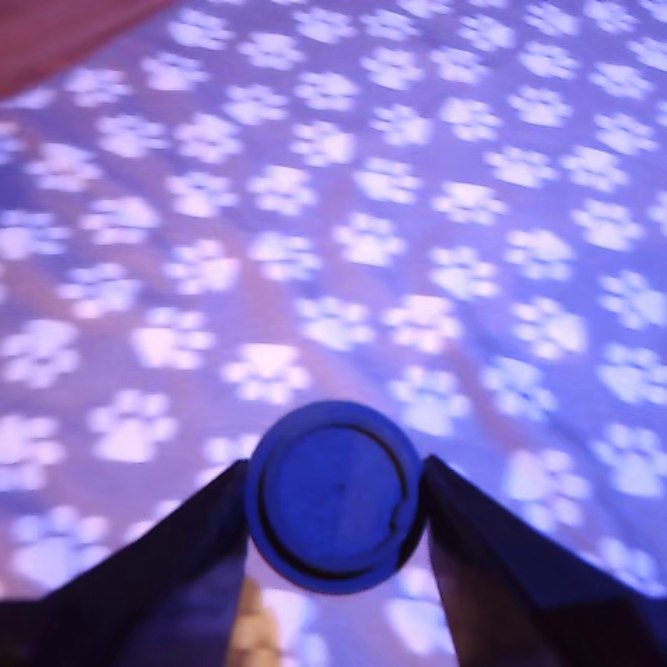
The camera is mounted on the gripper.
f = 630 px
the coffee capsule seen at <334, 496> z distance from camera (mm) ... 117
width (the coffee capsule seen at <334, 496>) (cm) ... 3.3
